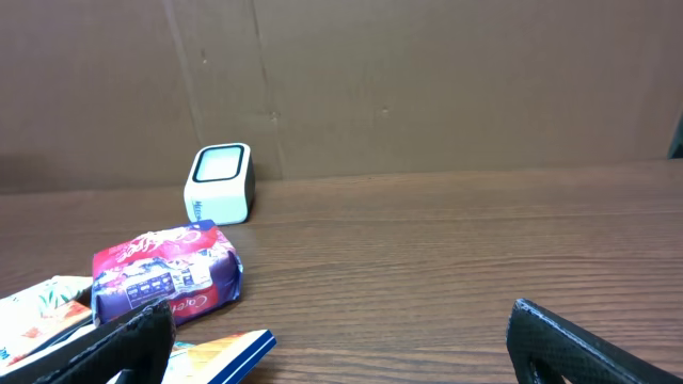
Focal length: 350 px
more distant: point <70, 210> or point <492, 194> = point <70, 210>
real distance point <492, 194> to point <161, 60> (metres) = 0.590
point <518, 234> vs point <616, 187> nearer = point <518, 234>
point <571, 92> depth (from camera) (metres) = 0.552
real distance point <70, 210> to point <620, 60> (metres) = 0.951
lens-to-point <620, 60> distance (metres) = 0.527
